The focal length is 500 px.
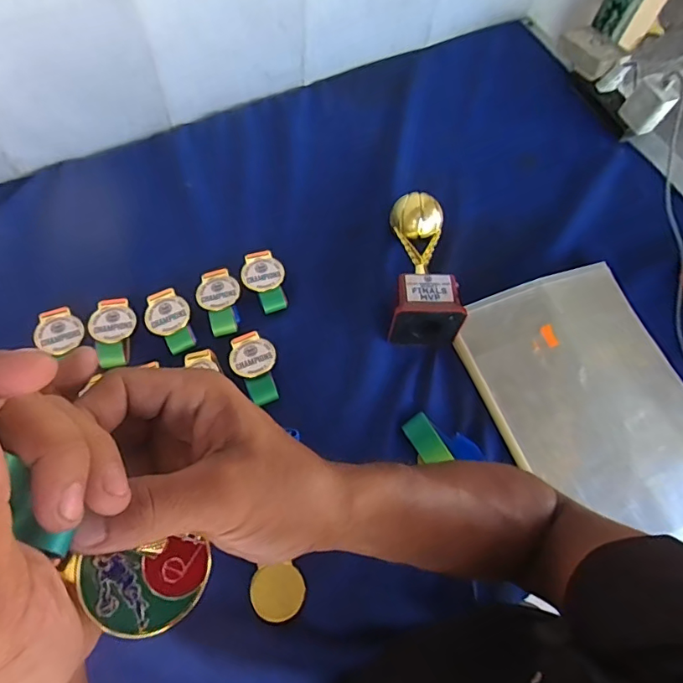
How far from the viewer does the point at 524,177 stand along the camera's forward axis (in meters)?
0.638

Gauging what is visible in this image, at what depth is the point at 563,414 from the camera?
52.2cm

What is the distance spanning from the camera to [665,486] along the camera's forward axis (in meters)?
0.492

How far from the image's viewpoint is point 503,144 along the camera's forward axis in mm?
651

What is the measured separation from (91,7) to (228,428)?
52.6cm

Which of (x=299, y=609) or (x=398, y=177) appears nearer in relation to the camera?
(x=299, y=609)

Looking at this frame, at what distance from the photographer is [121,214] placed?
1.947 feet

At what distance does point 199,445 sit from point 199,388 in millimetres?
25

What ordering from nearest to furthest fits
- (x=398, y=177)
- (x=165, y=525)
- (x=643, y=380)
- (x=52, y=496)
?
(x=52, y=496)
(x=165, y=525)
(x=643, y=380)
(x=398, y=177)

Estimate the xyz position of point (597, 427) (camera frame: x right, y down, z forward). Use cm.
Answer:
(25.7, 8.6, 51.6)

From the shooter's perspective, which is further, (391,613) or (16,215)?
(16,215)

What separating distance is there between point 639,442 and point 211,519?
0.469 metres

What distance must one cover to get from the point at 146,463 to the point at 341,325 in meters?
0.349

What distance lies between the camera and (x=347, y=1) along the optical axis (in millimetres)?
631

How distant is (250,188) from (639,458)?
20.86 inches

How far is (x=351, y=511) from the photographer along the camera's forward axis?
0.782ft

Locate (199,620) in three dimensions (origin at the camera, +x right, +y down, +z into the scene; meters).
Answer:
(-0.125, 0.243, 0.436)

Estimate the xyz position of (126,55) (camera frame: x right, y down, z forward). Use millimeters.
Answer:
(-248, -330, 557)

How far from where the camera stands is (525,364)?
538mm

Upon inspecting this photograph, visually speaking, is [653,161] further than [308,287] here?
Yes

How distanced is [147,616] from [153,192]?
21.24 inches

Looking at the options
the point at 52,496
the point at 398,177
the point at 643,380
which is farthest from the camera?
the point at 398,177

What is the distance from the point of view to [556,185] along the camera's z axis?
0.627m
